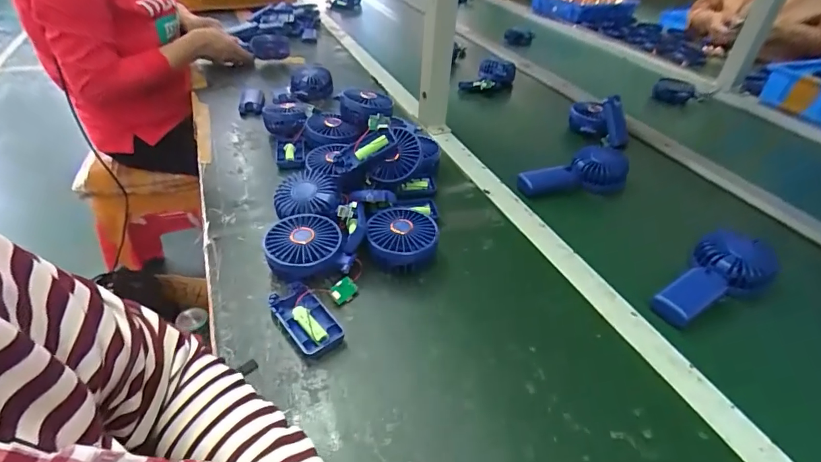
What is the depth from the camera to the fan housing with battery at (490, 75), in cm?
101.0
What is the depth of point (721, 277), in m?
0.502
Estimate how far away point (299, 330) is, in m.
0.441
